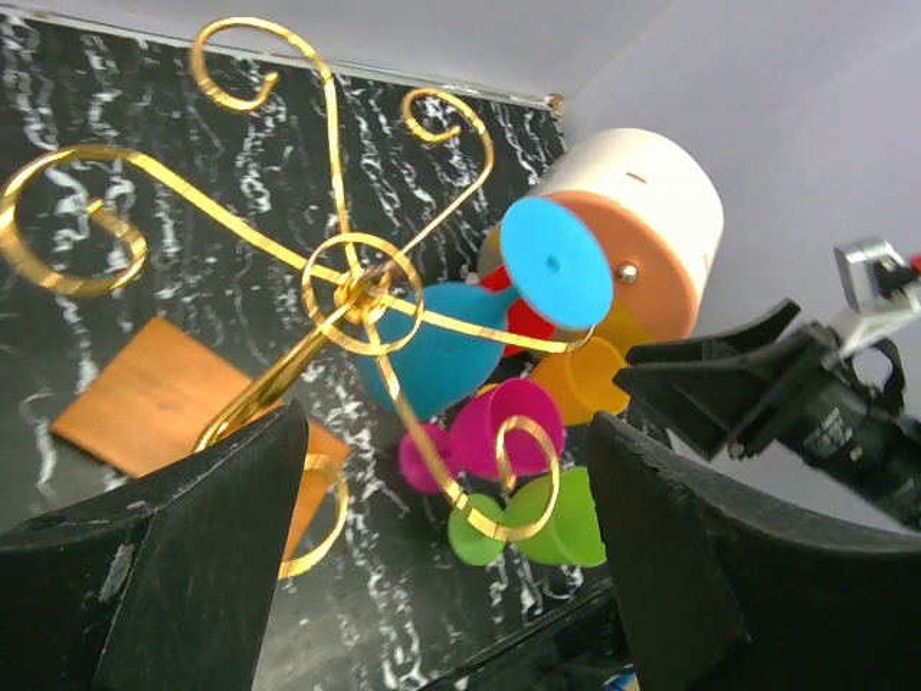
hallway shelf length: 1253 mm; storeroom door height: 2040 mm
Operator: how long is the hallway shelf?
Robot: 1253 mm
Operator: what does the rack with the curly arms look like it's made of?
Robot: shiny gold-coloured metal
Operator: Which way should the end effector shift to line up with the rack hub at 360,282, left or right? Return JSON.
Robot: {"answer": "left"}
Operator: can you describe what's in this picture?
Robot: a gold rack with curled arms stands over a dark marbled surface with colourful plastic cups or scoops, a flat orange-brown piece and a white and orange rounded object, with black gripper fingers at the edges.
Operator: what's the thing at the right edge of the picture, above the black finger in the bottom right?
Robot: it's a black robotic gripper or claw-like device with some silvery parts.
